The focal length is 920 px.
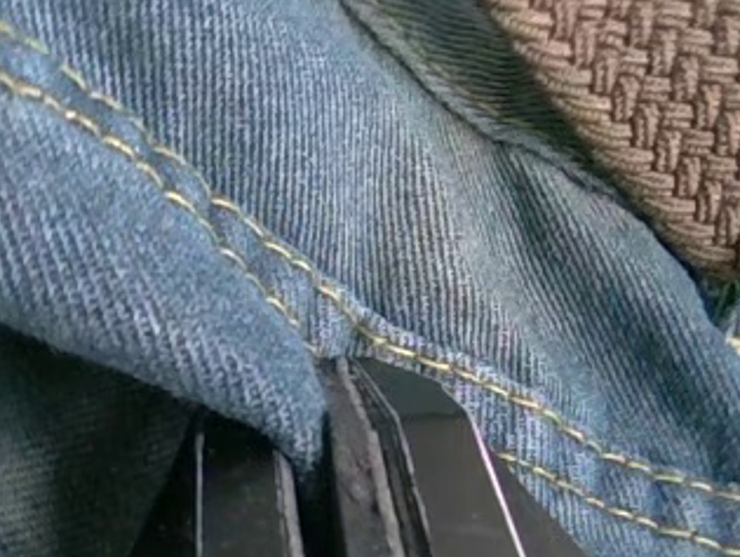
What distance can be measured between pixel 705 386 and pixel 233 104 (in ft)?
0.213

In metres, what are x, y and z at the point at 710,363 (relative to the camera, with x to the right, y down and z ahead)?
(0.039, 0.010, 0.113)

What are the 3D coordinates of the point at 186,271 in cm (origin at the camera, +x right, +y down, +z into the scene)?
(-1.5, -0.1, 7.2)

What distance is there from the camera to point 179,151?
88 millimetres

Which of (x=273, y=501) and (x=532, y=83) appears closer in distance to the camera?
(x=273, y=501)

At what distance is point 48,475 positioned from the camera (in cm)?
8.0

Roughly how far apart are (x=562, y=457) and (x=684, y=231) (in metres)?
0.031

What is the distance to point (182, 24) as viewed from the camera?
87 mm

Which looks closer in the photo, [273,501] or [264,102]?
[273,501]

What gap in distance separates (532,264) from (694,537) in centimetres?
3.8

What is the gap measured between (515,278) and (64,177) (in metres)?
0.058

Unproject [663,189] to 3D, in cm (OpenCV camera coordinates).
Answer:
(3.4, -1.0, 11.3)

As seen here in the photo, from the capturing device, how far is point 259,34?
0.306ft

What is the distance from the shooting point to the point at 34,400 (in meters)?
0.080

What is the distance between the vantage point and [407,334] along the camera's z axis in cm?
10.2

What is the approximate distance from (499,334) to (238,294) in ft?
0.130

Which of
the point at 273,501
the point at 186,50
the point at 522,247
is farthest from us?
the point at 522,247

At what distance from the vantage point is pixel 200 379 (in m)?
0.068

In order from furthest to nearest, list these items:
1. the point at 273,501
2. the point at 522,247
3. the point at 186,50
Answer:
the point at 522,247
the point at 186,50
the point at 273,501

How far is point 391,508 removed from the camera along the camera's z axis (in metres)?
0.069

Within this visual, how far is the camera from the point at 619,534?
10.8 cm
